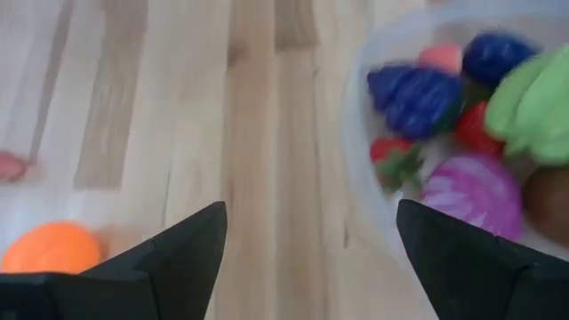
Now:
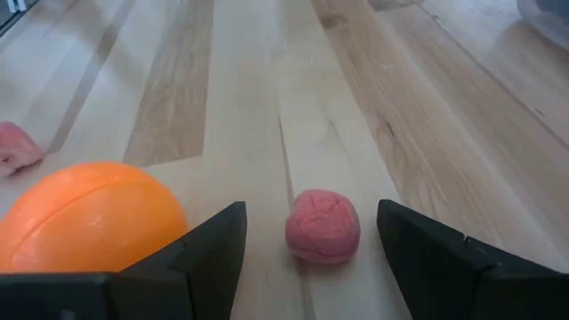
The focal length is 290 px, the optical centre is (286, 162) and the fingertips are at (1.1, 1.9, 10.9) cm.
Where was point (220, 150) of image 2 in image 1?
[130, 187]
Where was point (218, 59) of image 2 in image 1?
[142, 87]
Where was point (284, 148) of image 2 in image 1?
[166, 194]
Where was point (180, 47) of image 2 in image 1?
[117, 65]
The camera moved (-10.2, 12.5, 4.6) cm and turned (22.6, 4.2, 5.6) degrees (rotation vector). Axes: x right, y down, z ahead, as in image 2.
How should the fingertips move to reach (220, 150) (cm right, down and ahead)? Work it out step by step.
Same point in image 1: (130, 187)
Lens distortion: small
With the camera's turn undone = (130, 187) rotated by (-22.6, -4.2, -5.6) degrees = (87, 338)
Shift in y = 338 - 150 = 188 px
Pixels from centre = 338 - 162 = 176 px
Depth = (focal length * move down - pixels from centre * move ahead) / shift = (290 * 12.5 - 176 * 4.6) / 188 = (3625 - 809.6) / 188 = 2815.4 / 188 = 15.0 cm
Right of the camera = (x - centre x) * depth / focal length = (220 - 286) * 15.0 / 290 = -3.4 cm
Down from the camera = (y - centre y) * depth / focal length = (150 - 162) * 15.0 / 290 = -0.6 cm
Offset = (right, down, depth) - fingertips = (-3.4, -0.6, 15.0) - (1.1, 1.9, 10.9) = (-4.5, -2.5, 4.1) cm
Between the fingers? no
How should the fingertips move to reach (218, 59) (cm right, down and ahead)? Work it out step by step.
Same point in image 1: (142, 87)
Lens distortion: small
With the camera's turn undone = (142, 87) rotated by (-22.6, -4.2, -5.6) degrees = (115, 218)
Shift in y = 218 - 59 = 159 px
Pixels from centre = 218 - 162 = 56 px
Depth = (focal length * move down - pixels from centre * move ahead) / shift = (290 * 12.5 - 56 * 4.6) / 159 = (3625 - 257.6) / 159 = 3367.4 / 159 = 21.2 cm
Right of the camera = (x - centre x) * depth / focal length = (218 - 286) * 21.2 / 290 = -5.0 cm
Down from the camera = (y - centre y) * depth / focal length = (59 - 162) * 21.2 / 290 = -7.5 cm
Offset = (right, down, depth) - fingertips = (-5.0, -7.5, 21.2) - (1.1, 1.9, 10.9) = (-6.1, -9.4, 10.3) cm
Between the fingers? no
